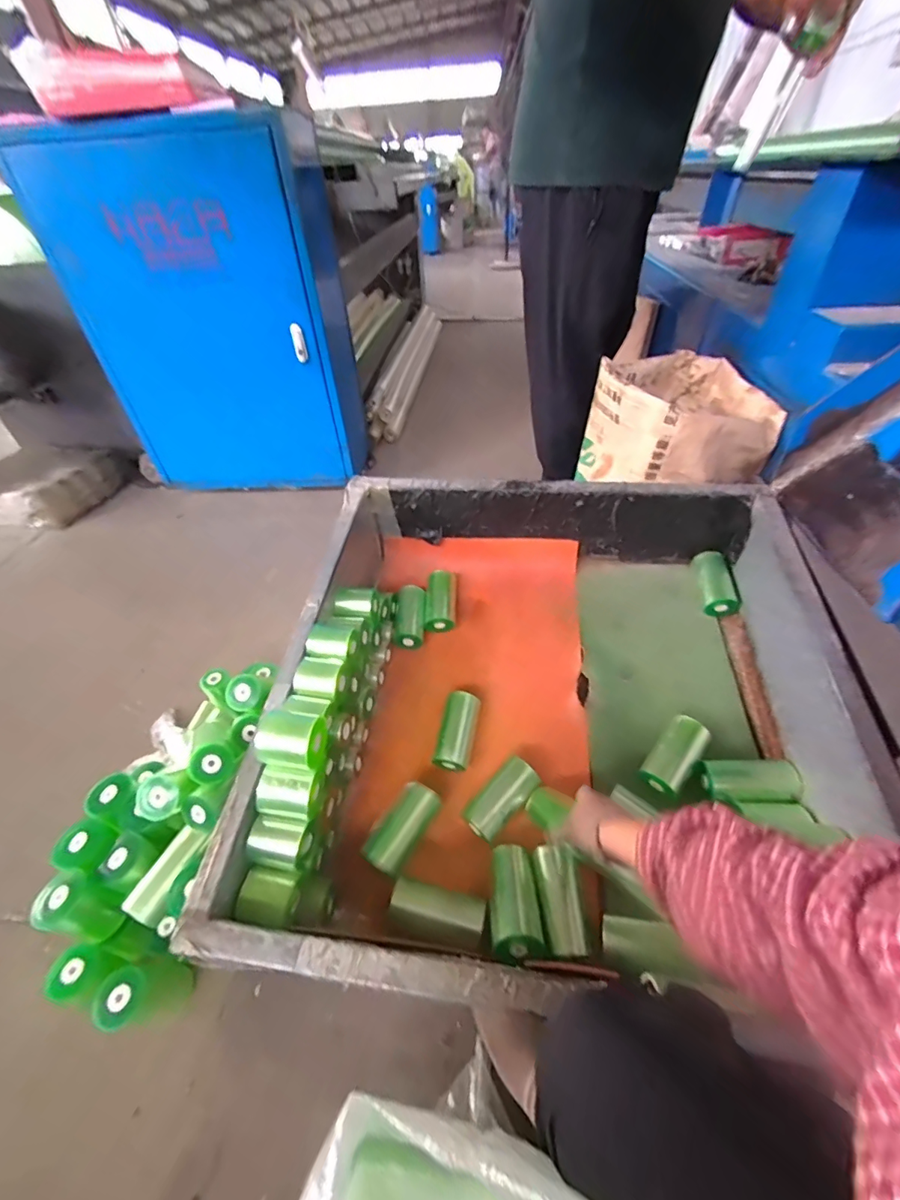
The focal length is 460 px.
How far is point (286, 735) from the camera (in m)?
0.56
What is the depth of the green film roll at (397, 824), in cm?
67.0
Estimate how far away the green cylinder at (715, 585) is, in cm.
91.6
